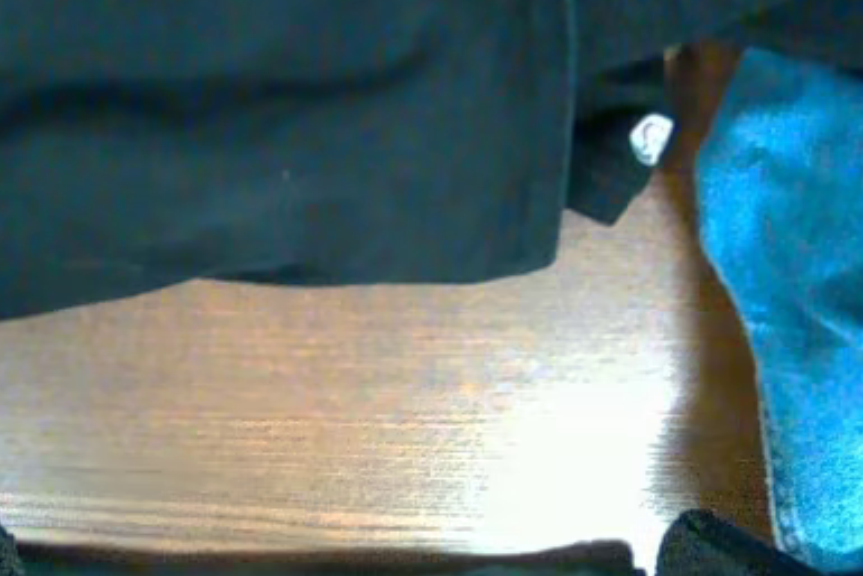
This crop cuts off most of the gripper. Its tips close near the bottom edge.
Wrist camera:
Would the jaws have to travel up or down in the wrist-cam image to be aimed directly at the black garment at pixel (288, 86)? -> Up
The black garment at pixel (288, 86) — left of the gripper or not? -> Yep
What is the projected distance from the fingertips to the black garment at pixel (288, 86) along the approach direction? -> Approximately 6.8 inches
